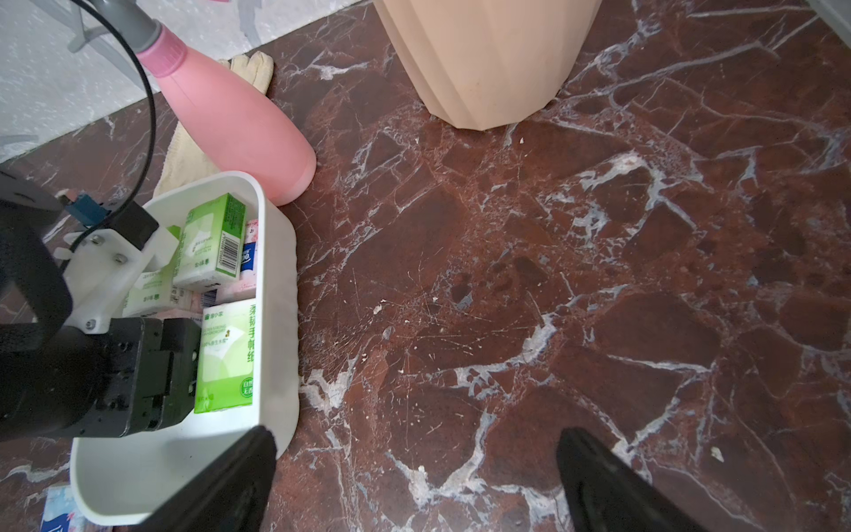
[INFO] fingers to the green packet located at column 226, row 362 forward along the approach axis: 103 mm
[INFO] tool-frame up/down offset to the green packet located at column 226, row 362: down 68 mm
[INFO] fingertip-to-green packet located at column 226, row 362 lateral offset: left 140 mm
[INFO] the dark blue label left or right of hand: left
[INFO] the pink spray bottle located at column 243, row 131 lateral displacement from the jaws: left 152 mm
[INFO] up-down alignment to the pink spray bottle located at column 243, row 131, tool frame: up 71 mm
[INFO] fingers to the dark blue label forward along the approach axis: 195 mm
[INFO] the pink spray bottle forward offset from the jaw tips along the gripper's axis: 217 mm
